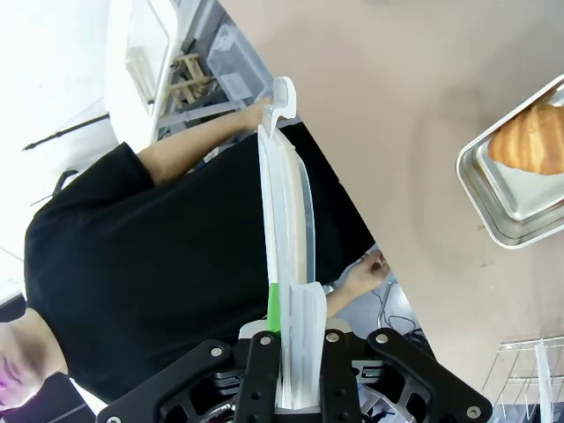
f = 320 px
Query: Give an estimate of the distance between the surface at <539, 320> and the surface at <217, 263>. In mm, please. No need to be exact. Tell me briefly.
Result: 506 mm or so.
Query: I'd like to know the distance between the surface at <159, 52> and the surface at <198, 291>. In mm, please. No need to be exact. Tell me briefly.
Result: About 713 mm apart.
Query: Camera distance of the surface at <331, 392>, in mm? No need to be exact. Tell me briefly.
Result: Somewhere near 78 mm.
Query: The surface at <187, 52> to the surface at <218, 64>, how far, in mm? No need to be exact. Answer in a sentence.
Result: It's about 383 mm.
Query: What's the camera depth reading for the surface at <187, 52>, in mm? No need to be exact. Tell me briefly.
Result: Approximately 2181 mm.
